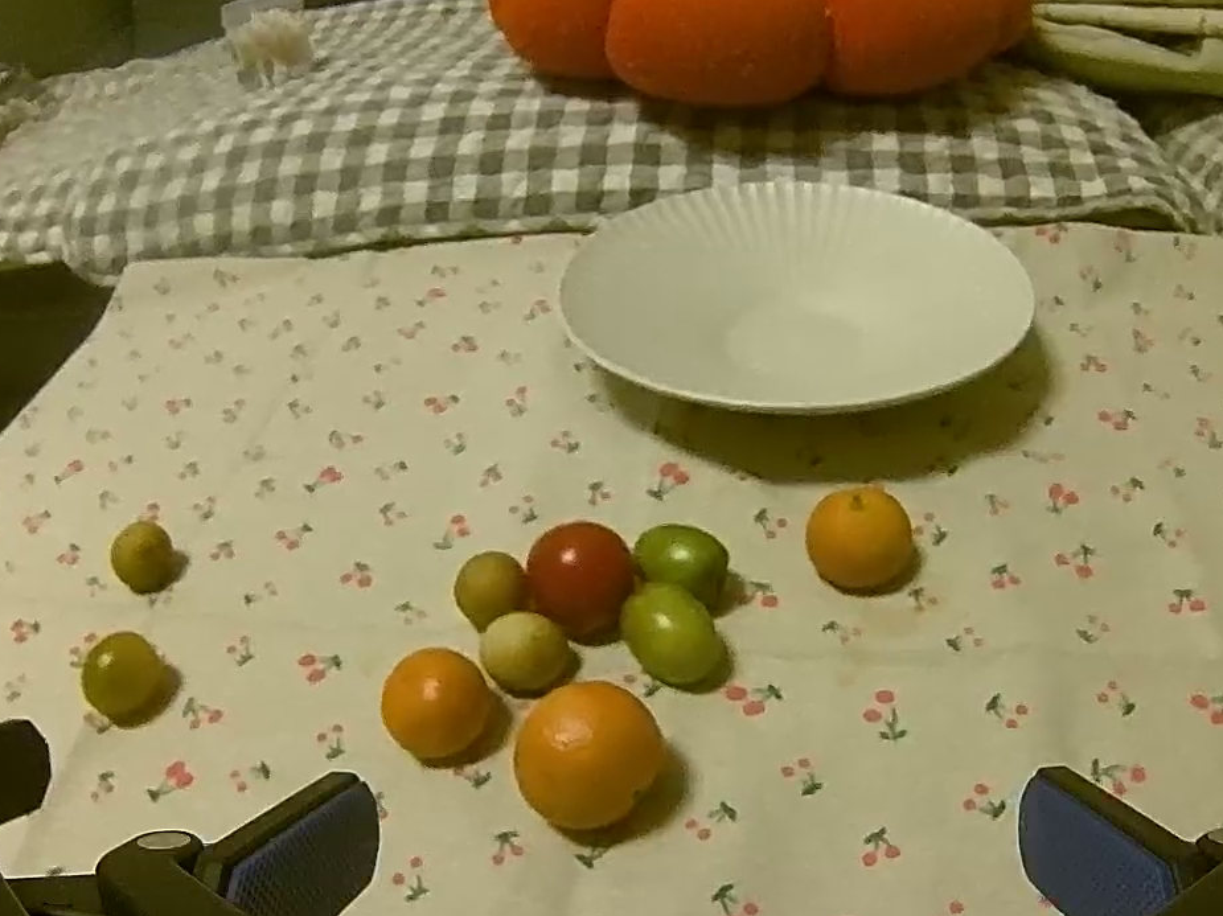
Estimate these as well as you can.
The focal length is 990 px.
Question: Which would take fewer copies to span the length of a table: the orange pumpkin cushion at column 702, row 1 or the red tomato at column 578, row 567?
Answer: the orange pumpkin cushion

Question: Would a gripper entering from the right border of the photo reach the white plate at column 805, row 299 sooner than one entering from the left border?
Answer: yes

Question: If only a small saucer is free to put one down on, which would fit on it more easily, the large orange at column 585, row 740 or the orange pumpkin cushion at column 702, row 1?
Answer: the large orange

